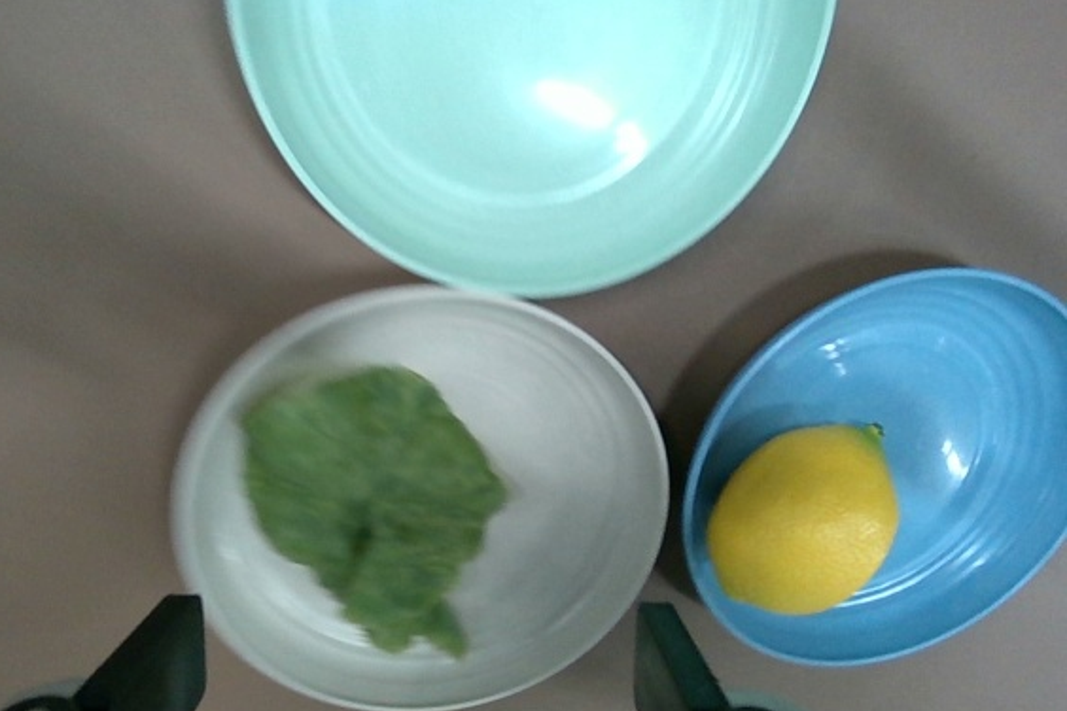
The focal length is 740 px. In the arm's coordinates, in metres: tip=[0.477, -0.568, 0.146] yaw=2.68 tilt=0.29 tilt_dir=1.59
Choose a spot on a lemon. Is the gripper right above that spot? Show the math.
Lemon: at (804, 520)
Where the gripper would land: (394, 401)
Error right in the image ≈ 0.160 m
Error up in the image ≈ -0.047 m
Image right, in the arm's axes = (cos(yaw), sin(yaw)) = (cos(2.68), sin(2.68)) = (-0.895, 0.445)
Image up, in the arm's axes = (-sin(yaw), cos(yaw)) = (-0.445, -0.895)
Move = error right × image right + error up × image up = 0.160 × (-0.895, 0.445) + (-0.047) × (-0.445, -0.895) = (-0.122, 0.113) m
Target = tip + move = (0.477, -0.568) + (-0.122, 0.113) = (0.355, -0.455) m
Distance to move = √((-0.122)² + 0.113²) = 0.166 m
Lined up (within 0.02 m)? 0.166 ≥ 0.02, so no
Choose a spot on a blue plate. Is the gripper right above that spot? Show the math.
Blue plate: at (946, 356)
Where the gripper would land: (394, 401)
Error right in the image ≈ 0.246 m
Error up in the image ≈ 0.003 m
Image right, in the arm's axes = (cos(yaw), sin(yaw)) = (cos(2.68), sin(2.68)) = (-0.895, 0.445)
Image up, in the arm's axes = (-sin(yaw), cos(yaw)) = (-0.445, -0.895)
Move = error right × image right + error up × image up = 0.246 × (-0.895, 0.445) + 0.003 × (-0.445, -0.895) = (-0.222, 0.107) m
Target = tip + move = (0.477, -0.568) + (-0.222, 0.107) = (0.255, -0.461) m
Distance to move = √((-0.222)² + 0.107²) = 0.246 m
Lined up (within 0.02 m)? 0.246 ≥ 0.02, so no
